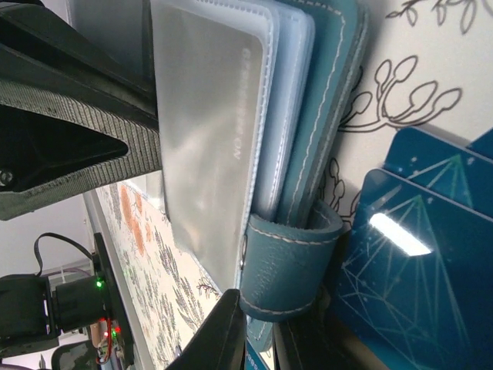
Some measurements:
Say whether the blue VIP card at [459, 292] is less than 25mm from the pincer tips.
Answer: Nope.
